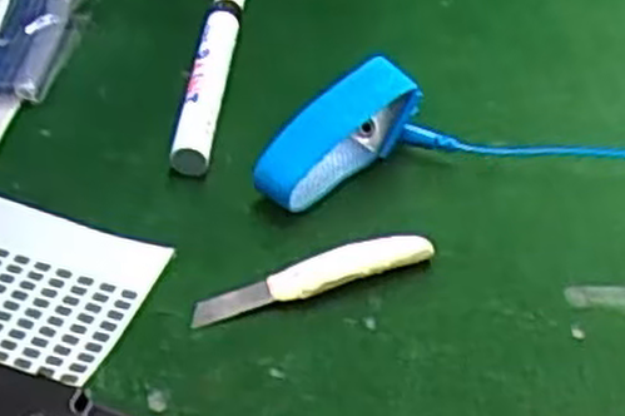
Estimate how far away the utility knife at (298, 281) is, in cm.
34.0
